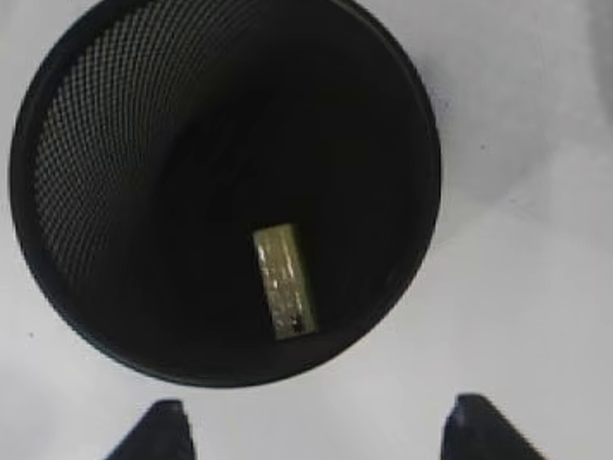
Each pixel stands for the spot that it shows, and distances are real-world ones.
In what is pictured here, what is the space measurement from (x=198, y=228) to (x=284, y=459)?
0.248 feet

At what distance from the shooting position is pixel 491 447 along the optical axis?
9.8 cm

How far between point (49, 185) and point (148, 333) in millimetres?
37

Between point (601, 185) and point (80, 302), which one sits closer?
point (80, 302)

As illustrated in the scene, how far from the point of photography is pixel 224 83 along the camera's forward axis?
243 millimetres

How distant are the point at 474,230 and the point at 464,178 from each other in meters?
0.016

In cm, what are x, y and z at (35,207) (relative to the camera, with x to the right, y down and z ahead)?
(-5.3, -0.4, 16.7)

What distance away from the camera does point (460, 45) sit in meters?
0.260

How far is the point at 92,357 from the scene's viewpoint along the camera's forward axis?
0.266 m

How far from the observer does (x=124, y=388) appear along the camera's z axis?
0.265m

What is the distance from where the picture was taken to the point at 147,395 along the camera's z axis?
0.264m

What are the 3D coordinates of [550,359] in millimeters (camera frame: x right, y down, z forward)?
(73, 39, 252)

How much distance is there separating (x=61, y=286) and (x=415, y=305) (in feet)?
0.406

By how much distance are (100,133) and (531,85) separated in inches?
5.19

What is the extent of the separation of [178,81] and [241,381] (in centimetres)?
9.4

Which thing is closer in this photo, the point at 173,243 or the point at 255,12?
the point at 255,12

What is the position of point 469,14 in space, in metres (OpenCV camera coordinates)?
(0.050, -0.066, 0.260)

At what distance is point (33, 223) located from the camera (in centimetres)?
16.5

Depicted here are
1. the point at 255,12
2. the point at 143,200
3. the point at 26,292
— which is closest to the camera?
the point at 255,12

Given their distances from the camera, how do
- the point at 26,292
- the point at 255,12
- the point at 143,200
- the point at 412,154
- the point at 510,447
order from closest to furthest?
the point at 510,447
the point at 412,154
the point at 255,12
the point at 143,200
the point at 26,292

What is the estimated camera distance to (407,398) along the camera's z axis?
256 mm

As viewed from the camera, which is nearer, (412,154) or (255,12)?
(412,154)

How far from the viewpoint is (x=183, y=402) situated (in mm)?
263
